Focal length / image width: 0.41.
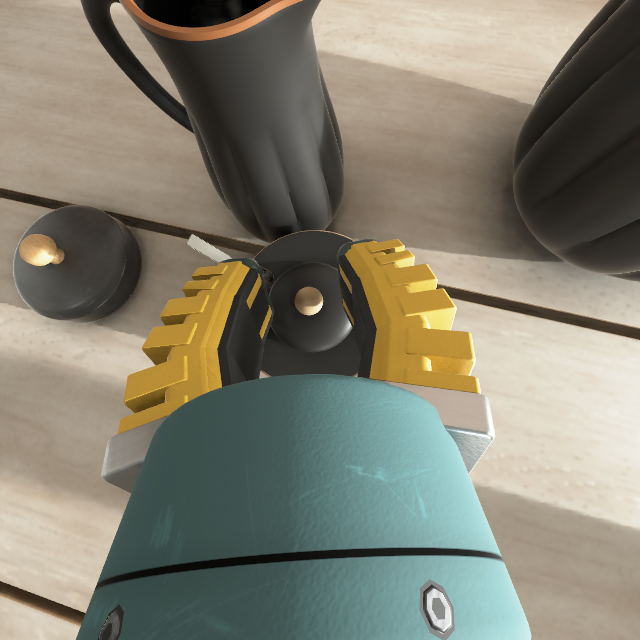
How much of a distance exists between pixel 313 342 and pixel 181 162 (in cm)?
20.1

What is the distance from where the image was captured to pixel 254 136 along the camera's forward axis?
0.375 ft

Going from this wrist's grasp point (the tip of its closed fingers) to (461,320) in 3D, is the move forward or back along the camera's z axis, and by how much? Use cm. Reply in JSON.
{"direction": "forward", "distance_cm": 8.5}

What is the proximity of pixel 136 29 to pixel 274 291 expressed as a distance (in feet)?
0.988

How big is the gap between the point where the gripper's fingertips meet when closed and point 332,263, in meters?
0.049

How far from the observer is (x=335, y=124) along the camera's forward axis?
15.0 cm

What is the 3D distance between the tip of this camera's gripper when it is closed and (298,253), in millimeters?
52

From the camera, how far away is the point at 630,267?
0.492ft

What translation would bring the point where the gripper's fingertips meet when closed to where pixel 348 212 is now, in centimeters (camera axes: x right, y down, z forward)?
(2.9, -7.3, 10.1)

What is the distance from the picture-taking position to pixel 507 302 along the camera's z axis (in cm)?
20.8

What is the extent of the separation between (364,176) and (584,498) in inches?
10.63

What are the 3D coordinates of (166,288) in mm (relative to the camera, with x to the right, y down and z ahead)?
(-121, -25, 221)

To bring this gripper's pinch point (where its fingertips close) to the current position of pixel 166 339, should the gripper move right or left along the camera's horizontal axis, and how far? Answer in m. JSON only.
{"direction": "left", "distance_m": 0.038}

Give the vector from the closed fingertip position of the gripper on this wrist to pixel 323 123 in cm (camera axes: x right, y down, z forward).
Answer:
(0.9, -8.1, 1.2)

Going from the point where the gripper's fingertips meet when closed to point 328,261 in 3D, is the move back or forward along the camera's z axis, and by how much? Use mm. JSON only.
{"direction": "forward", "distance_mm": 41}

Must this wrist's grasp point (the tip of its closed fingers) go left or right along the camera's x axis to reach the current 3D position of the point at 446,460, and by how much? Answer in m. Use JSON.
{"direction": "right", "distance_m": 0.027}

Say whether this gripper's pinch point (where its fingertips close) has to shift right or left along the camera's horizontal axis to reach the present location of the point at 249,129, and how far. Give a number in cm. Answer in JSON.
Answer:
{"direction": "left", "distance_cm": 2.1}

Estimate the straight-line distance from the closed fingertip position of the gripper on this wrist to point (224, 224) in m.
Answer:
0.144

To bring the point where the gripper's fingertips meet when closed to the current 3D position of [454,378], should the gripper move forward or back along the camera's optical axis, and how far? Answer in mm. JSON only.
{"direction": "back", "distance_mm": 56}

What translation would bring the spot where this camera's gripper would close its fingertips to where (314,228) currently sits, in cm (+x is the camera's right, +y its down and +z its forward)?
(0.3, -4.9, 6.6)
